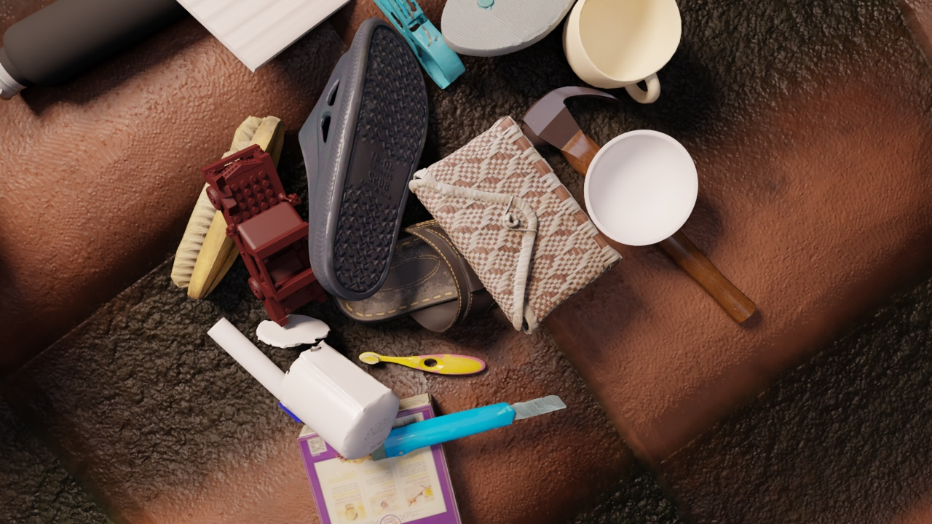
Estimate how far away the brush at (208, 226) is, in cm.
65.5
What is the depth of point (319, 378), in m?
0.62
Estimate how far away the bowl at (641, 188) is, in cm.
65.9
